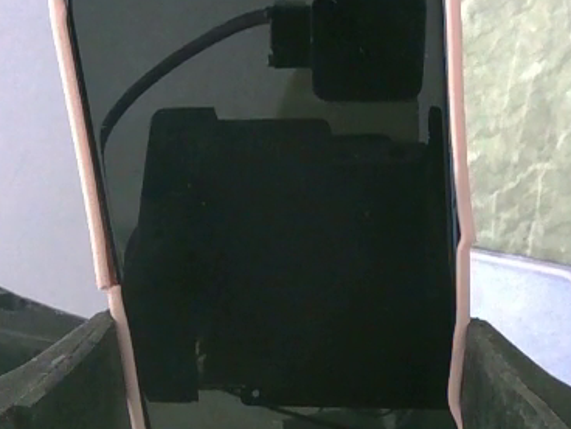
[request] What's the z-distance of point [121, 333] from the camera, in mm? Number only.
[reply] 138
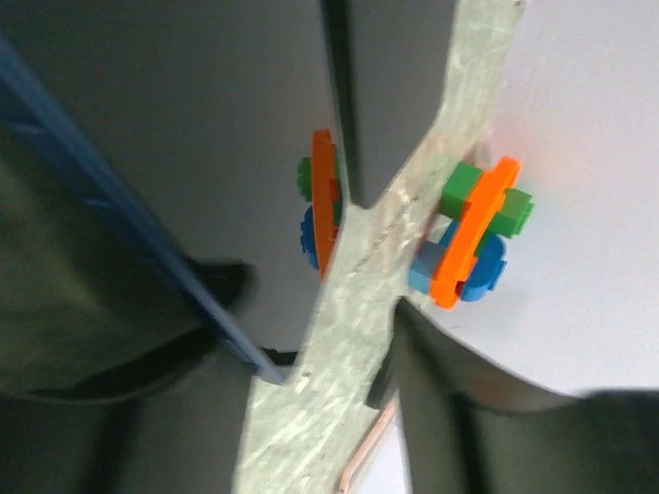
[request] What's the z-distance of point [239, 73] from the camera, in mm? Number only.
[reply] 92
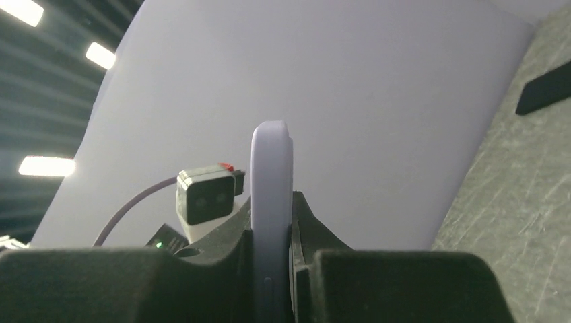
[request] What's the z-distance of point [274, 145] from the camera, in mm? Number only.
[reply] 96
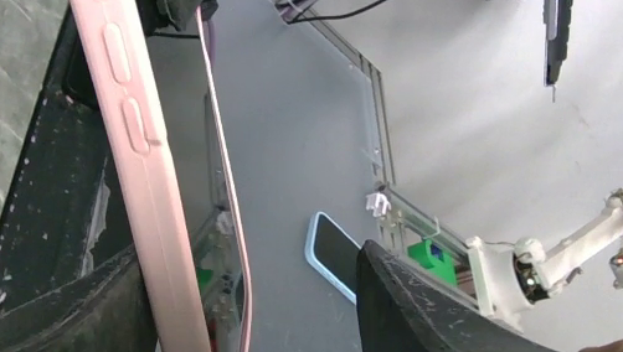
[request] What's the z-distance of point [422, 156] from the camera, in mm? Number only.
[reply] 1588
